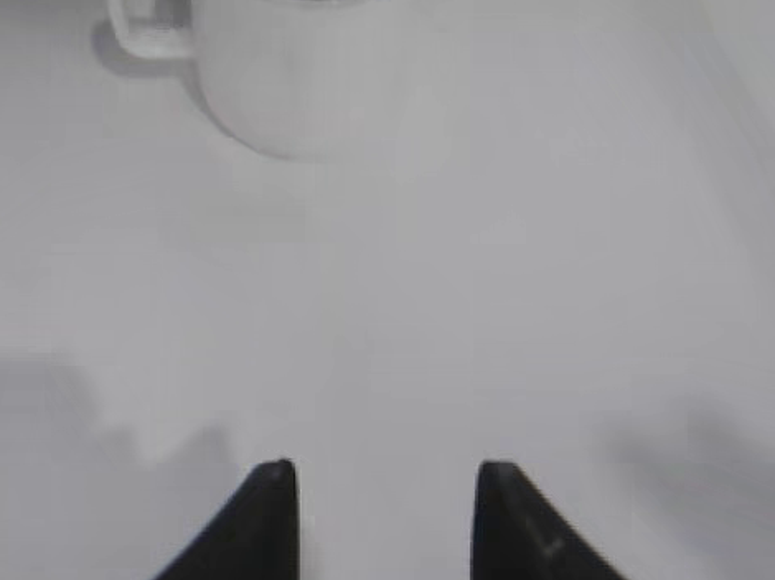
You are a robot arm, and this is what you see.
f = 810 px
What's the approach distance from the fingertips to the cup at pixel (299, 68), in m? 0.210 m
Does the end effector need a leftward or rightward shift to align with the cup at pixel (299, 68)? left
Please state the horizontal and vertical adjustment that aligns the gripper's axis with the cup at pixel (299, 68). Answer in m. 0.029 m left and 0.049 m up
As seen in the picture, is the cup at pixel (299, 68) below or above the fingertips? above
